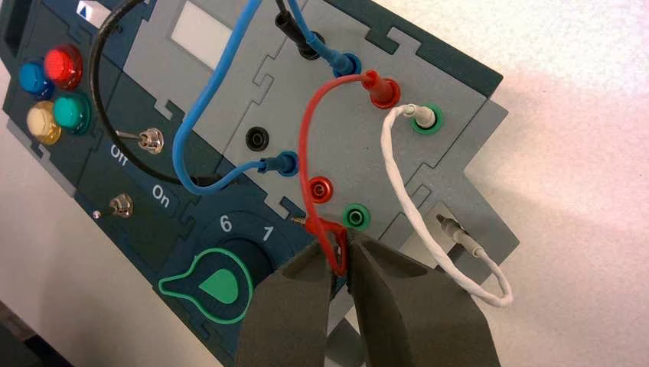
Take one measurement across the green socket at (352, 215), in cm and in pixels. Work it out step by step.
True span ~ 1.4 cm
Edge pixels: (343, 213), (370, 219)
Span in pixels = sqrt((370 - 343)**2 + (219 - 213)**2) = 28 px
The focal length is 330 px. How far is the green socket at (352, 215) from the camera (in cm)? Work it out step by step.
Distance from the camera = focal length * true span / span in pixels = 330 * 1.4 / 28 = 16.5 cm
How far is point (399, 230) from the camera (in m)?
0.155
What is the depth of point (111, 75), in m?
0.221
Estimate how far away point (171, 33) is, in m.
0.199
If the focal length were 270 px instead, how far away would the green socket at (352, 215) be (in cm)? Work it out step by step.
Distance from the camera = focal length * true span / span in pixels = 270 * 1.4 / 28 = 13.5 cm
